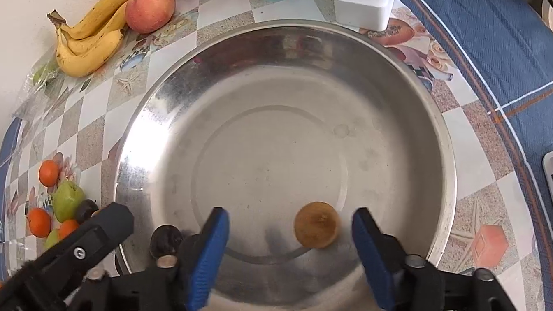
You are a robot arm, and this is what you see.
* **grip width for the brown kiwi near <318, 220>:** 3 cm.
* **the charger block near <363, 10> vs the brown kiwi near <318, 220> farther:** The charger block.
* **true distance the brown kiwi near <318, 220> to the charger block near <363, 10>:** 17 cm.
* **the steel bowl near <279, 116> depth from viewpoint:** 19 cm.
